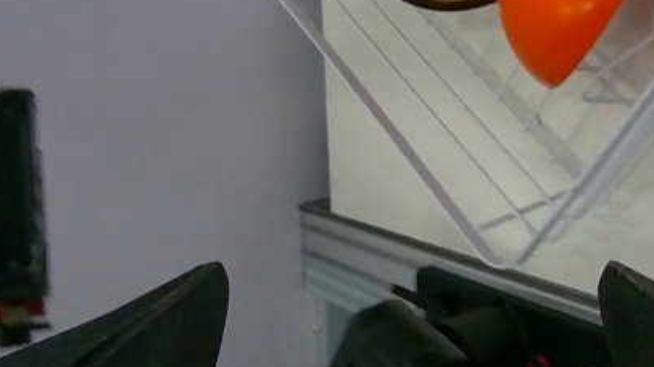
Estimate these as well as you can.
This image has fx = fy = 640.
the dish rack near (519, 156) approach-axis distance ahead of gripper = 22.7 centimeters
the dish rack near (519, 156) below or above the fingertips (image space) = above
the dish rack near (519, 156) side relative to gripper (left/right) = right
